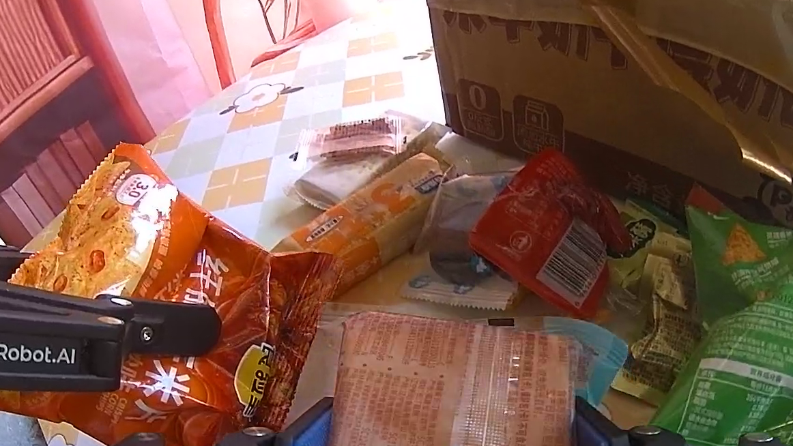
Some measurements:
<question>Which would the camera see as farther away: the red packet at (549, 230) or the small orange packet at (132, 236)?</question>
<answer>The red packet.</answer>
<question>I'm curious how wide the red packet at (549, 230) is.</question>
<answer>2.3 inches.</answer>
